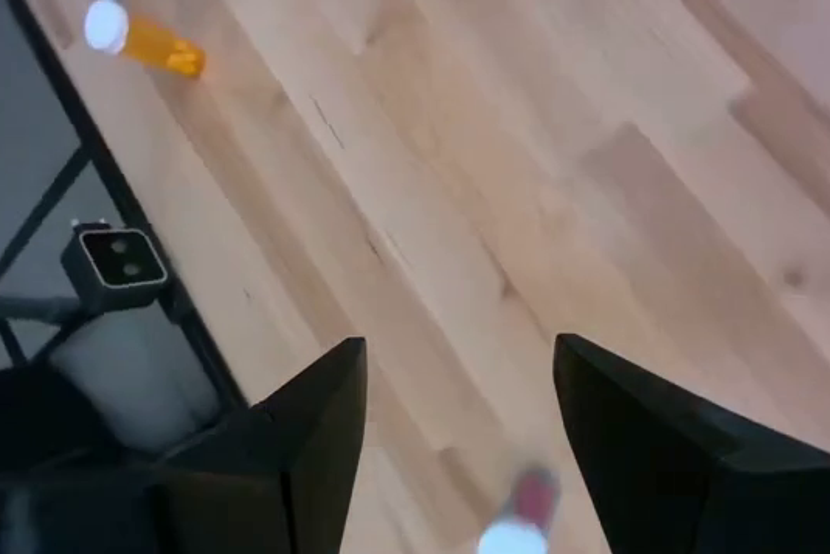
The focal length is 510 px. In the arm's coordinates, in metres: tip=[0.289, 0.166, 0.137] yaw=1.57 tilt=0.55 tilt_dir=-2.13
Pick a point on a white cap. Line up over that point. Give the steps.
White cap: pixel (511, 534)
Where the gripper would land: (587, 296)
Gap right in the image ~ -0.014 m
Gap up in the image ~ -0.084 m
Image right, in the arm's axes = (cos(yaw), sin(yaw)) = (cos(1.57), sin(1.57)) = (0.001, 1.000)
Image up, in the arm's axes = (-sin(yaw), cos(yaw)) = (-1.000, 0.001)
Move = gap right * image right + gap up * image up = -0.014 * (0.001, 1.000) + (-0.084) * (-1.000, 0.001) = (0.084, -0.014) m
New position = tip + move = (0.289, 0.166) + (0.084, -0.014) = (0.373, 0.152) m
Distance to move = sqrt(0.084**2 + (-0.014)**2) = 0.085 m
Lined up before the move (within 0.02 m)? 0.085 >= 0.02, so no
